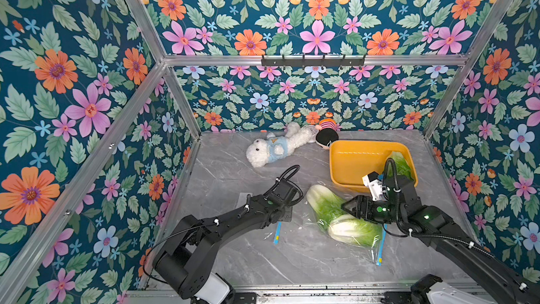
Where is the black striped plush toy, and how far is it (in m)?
(327, 133), 1.134 m
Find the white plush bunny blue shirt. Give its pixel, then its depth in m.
(259, 152), 1.040 m
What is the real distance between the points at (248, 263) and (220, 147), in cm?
57.6
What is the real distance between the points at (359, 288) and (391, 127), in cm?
78.4
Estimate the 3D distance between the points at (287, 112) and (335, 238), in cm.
62.5
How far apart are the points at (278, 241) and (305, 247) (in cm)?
10.0
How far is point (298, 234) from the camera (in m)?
0.903
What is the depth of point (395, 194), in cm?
60.4
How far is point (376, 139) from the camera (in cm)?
120.7
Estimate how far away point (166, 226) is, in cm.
97.4
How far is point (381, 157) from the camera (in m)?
1.121
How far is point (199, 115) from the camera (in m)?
1.185
